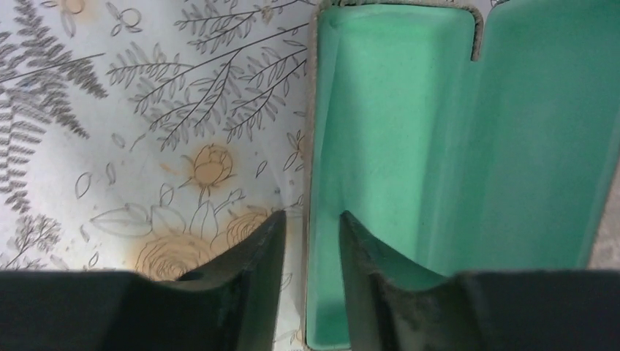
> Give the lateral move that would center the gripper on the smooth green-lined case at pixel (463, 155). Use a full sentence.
Lining my fingers up with the smooth green-lined case at pixel (463, 155) takes a sideways move of 6.9 cm to the right.
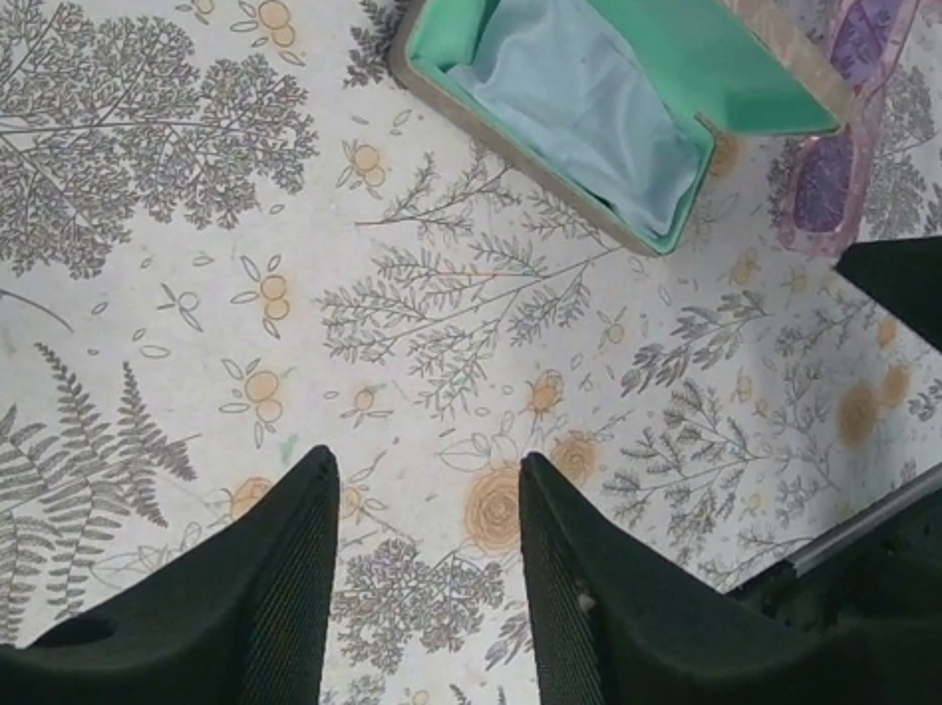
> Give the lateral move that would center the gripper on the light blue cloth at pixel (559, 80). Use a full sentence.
Lining my fingers up with the light blue cloth at pixel (559, 80) takes a sideways move of 4.9 cm to the right.
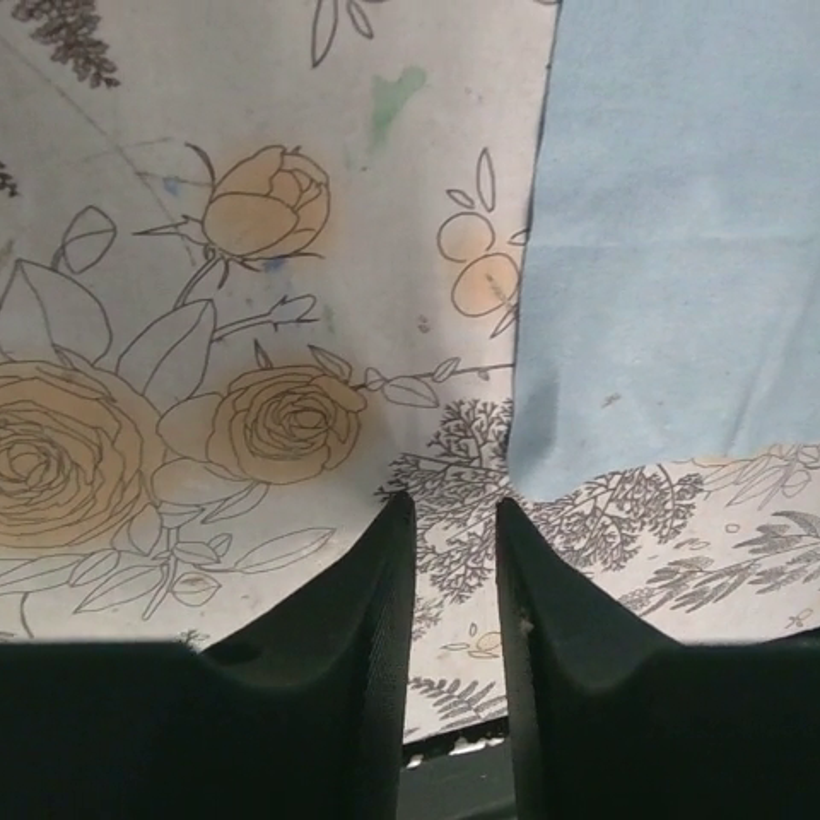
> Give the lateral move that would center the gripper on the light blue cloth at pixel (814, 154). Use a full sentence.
Lining my fingers up with the light blue cloth at pixel (814, 154) takes a sideways move of 6.6 cm to the right.
